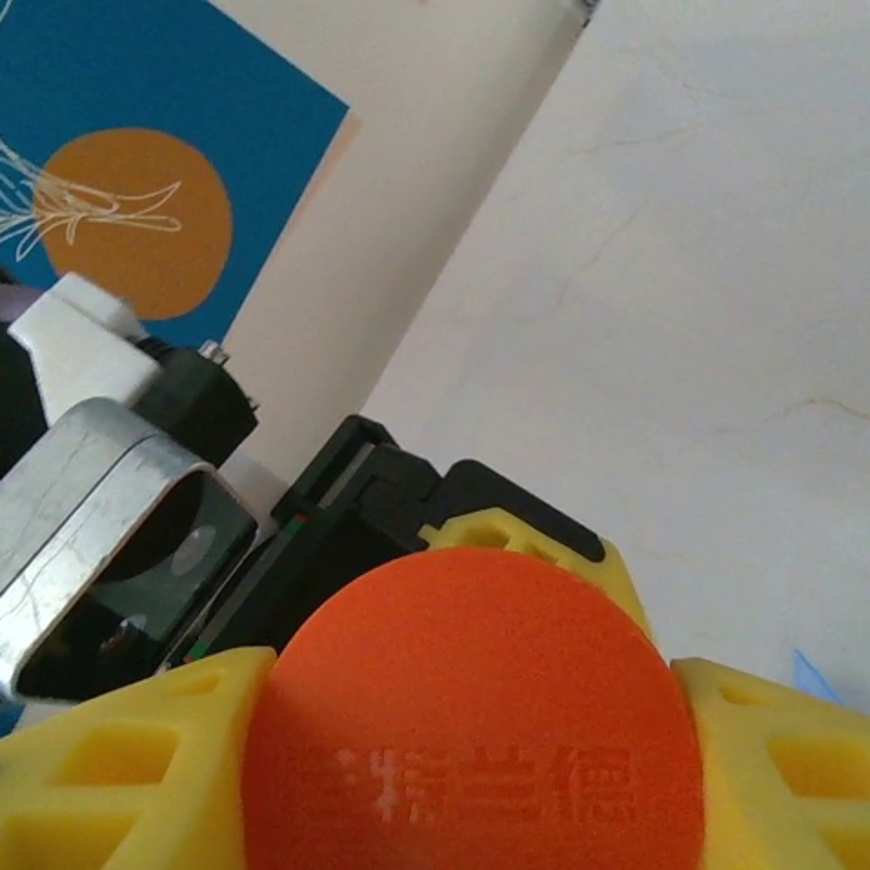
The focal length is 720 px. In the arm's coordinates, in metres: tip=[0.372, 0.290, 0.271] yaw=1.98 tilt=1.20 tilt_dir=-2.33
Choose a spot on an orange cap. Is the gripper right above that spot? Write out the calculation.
Orange cap: pixel (466, 718)
Going straight down, the gripper lands at: (476, 692)
Gap right in the picture ≈ 0.015 m
Gap up in the picture ≈ -0.008 m
Picture right, in the arm's axes = (cos(yaw), sin(yaw)) = (cos(1.98), sin(1.98)) = (-0.398, 0.917)
Picture up, in the arm's axes = (-sin(yaw), cos(yaw)) = (-0.917, -0.398)
Move = gap right × picture right + gap up × picture up = 0.015 × (-0.398, 0.917) + (-0.008) × (-0.917, -0.398) = (0.001, 0.017) m
Target = tip + move = (0.372, 0.290) + (0.001, 0.017) = (0.373, 0.307) m
Length of the move = √(0.001² + 0.017²) = 0.017 m
Lined up (within 0.02 m)? 0.017 < 0.02, so yes
